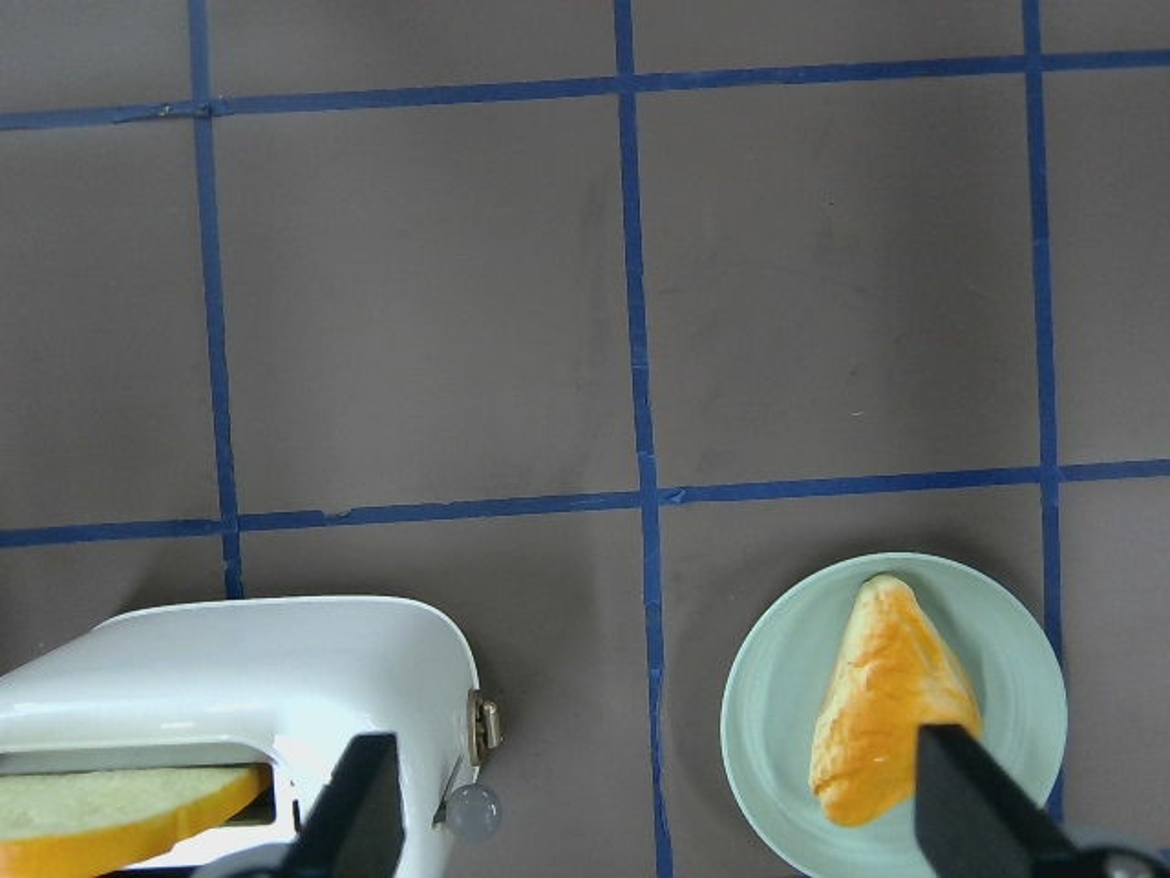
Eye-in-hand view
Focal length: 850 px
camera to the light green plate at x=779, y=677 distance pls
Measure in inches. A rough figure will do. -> 20in
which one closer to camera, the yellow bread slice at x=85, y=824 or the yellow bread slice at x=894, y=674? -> The yellow bread slice at x=85, y=824
